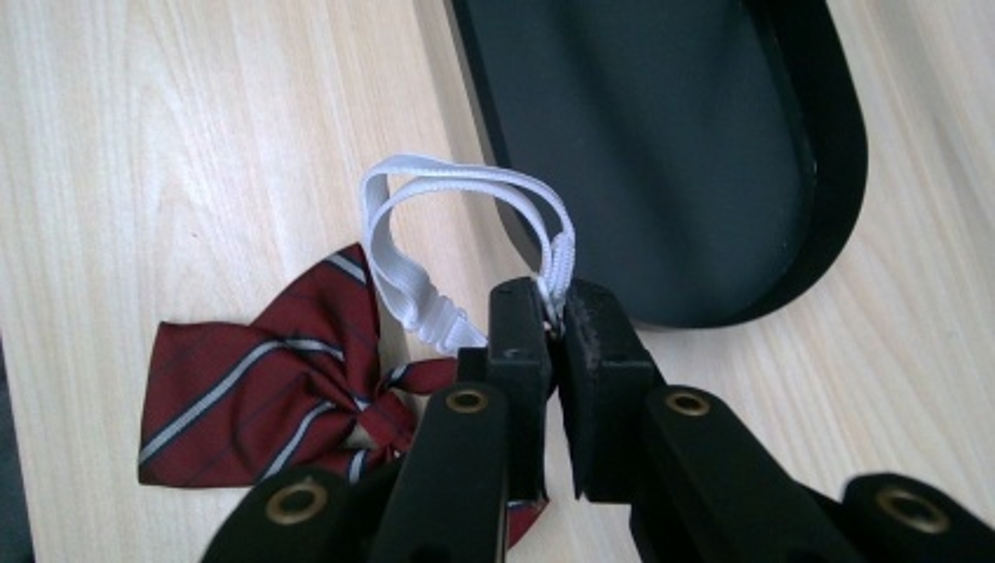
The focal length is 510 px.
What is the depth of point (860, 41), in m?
0.253
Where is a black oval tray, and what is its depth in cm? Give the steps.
Position in the image: (672, 106)
Edges: (501, 164), (864, 164)
Span in the image = 864 - 501 = 363 px
Physical span ≈ 15.2 cm
Distance from the camera = focal length × physical span / span in the image = 510 × 15.2 / 363 = 21.4 cm
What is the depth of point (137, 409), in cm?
19.6
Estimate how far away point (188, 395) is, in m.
0.188
